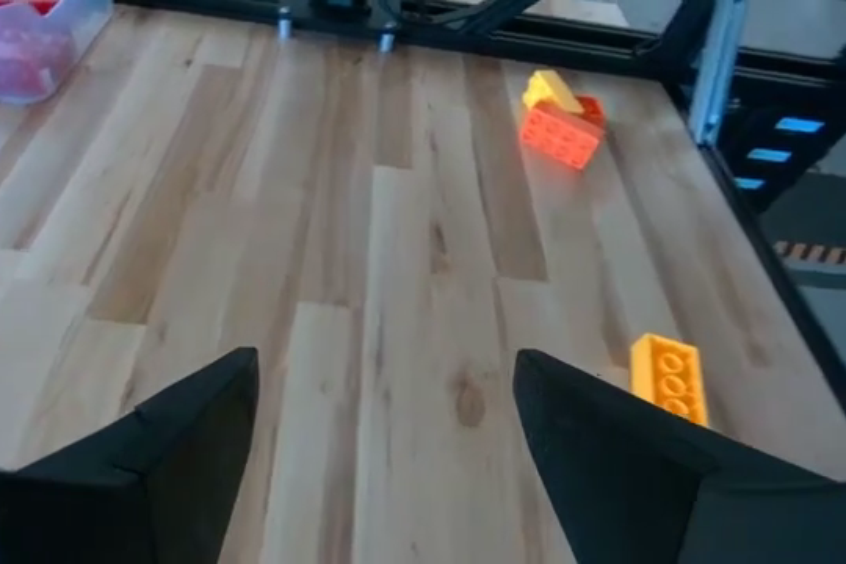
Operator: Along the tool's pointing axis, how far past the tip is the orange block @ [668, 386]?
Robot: About 17.1 cm along the axis.
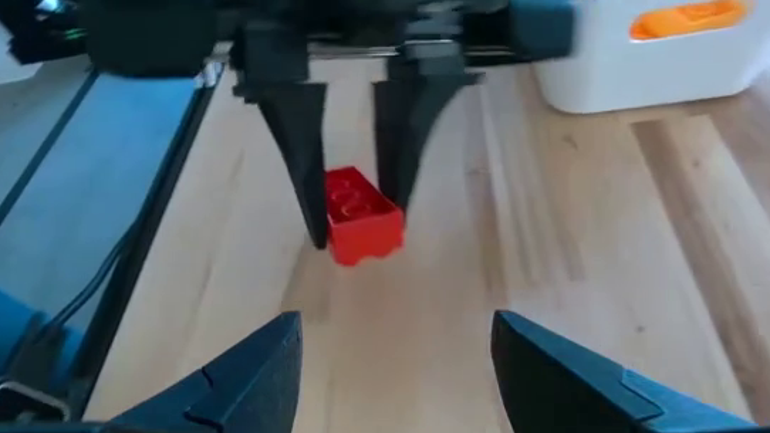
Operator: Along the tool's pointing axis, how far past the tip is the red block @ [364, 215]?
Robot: About 10.3 cm along the axis.
